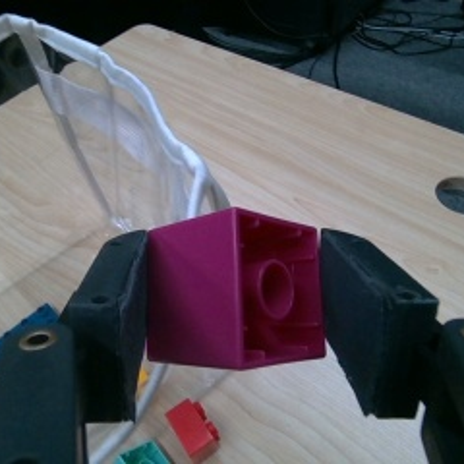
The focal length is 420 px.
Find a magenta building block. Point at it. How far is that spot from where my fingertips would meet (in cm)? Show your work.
Where the fingertips would meet: at (231, 256), depth ~ 11.2 cm
Magenta building block: at (234, 294), depth ~ 8.6 cm
Ahead = object depth - fingertip depth = 8.6 - 11.2 = -2.6 cm
Right of the fingertips ~ -0.1 cm
Down from the fingertips ~ 0.6 cm
Straight-line distance = sqrt(ahead**2 + right**2 + down**2) = sqrt((-2.6)**2 + (-0.1)**2 + 0.6**2) = 2.7 cm
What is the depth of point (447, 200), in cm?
40.1
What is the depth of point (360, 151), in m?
0.445
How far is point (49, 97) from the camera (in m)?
0.282
